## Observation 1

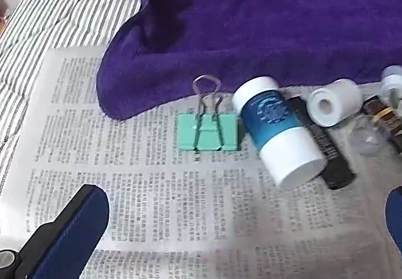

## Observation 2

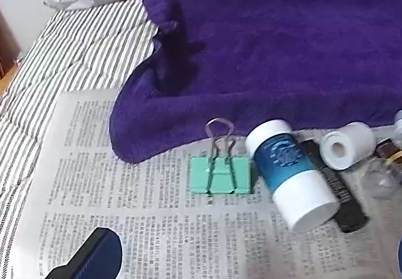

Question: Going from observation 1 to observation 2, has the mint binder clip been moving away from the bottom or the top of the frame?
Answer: the top

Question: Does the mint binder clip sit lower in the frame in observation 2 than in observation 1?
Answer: yes

